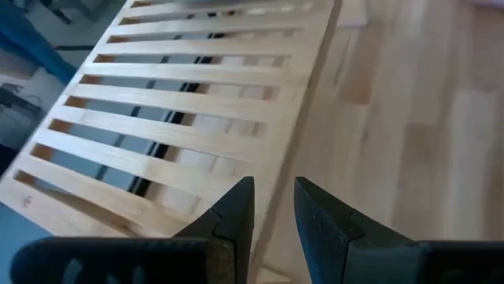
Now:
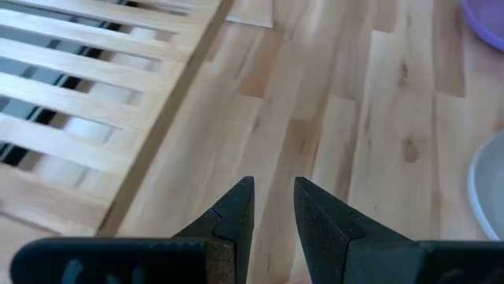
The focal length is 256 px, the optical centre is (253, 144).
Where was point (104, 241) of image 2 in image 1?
on the gripper
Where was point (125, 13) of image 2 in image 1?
[237, 45]
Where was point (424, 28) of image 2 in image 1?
out of view
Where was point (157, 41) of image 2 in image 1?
[272, 68]
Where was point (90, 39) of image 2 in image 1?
[213, 77]
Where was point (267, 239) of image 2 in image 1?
hidden
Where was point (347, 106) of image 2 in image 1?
[485, 100]
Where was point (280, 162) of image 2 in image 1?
[401, 176]
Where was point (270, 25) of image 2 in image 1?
[365, 22]
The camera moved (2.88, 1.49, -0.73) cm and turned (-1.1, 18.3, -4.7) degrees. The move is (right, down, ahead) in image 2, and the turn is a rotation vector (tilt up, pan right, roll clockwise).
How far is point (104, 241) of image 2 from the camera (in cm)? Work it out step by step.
Match in image 1: it moves with the camera, so can't triangulate
Depth ≈ 3.5 cm
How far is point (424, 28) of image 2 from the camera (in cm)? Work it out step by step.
Match in image 1: out of view, so can't triangulate
Depth ≈ 40.3 cm
